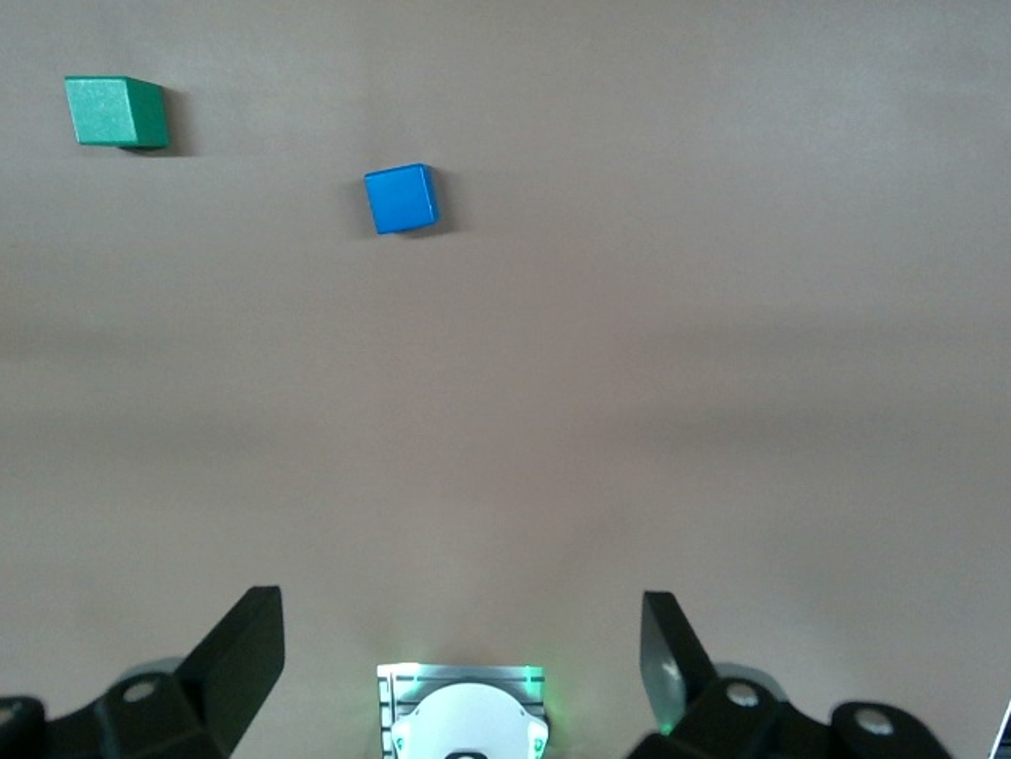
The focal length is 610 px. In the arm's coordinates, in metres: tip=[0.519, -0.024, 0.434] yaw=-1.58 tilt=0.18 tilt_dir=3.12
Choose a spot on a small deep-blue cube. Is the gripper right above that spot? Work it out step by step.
Small deep-blue cube: pixel (402, 193)
Going straight down, the gripper lands at: (493, 312)
Offset right in the image ≈ -0.072 m
Offset up in the image ≈ 0.109 m
Image right, in the arm's axes = (cos(yaw), sin(yaw)) = (cos(-1.58), sin(-1.58)) = (-0.009, -1.000)
Image up, in the arm's axes = (-sin(yaw), cos(yaw)) = (1.000, -0.009)
Move = offset right × image right + offset up × image up = -0.072 × (-0.009, -1.000) + 0.109 × (1.000, -0.009) = (0.110, 0.071) m
Goal = tip + move = (0.519, -0.024) + (0.110, 0.071) = (0.629, 0.047) m
Distance to move = √(0.110² + 0.071²) = 0.131 m
Lined up (within 0.02 m)? 0.131 ≥ 0.02, so no
